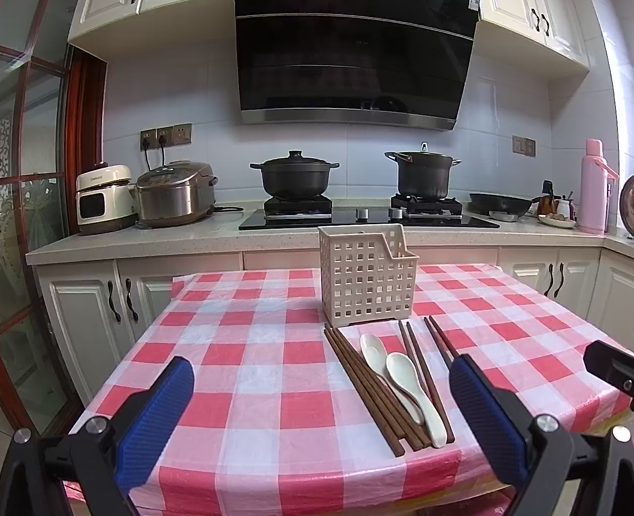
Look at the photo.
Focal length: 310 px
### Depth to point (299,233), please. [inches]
roughly 30 inches

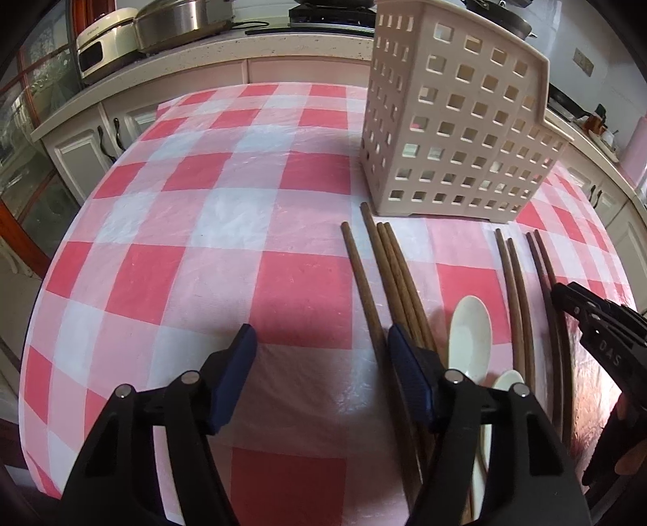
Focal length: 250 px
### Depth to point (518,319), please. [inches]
roughly 5 inches

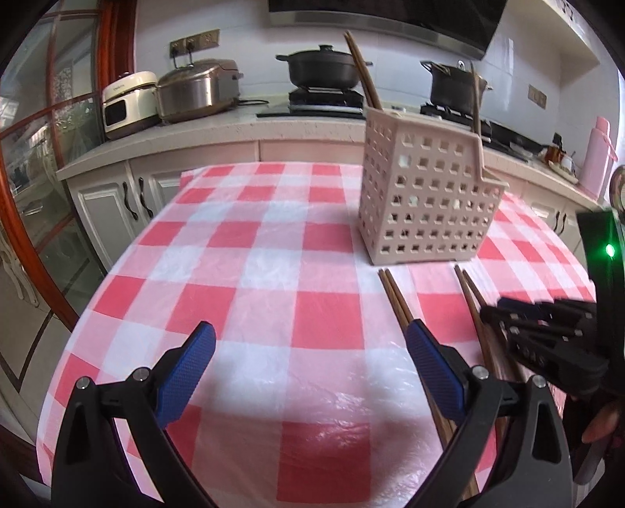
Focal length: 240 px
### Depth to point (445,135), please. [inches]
roughly 6 inches

